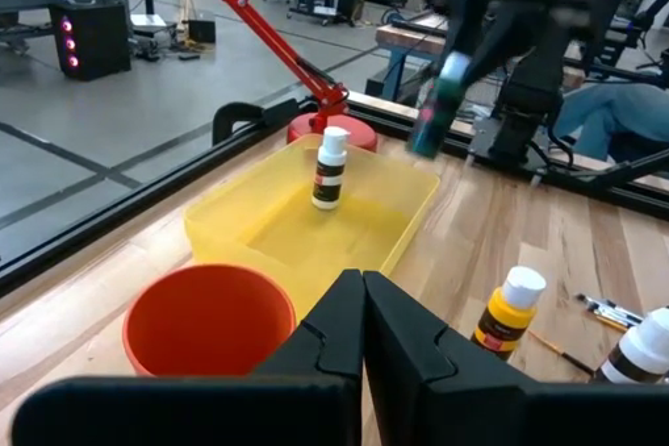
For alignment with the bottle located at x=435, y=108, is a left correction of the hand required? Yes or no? No.
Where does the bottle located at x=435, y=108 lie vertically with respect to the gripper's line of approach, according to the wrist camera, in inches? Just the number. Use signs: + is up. 0.8
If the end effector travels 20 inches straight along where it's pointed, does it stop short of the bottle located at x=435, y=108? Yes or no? No.
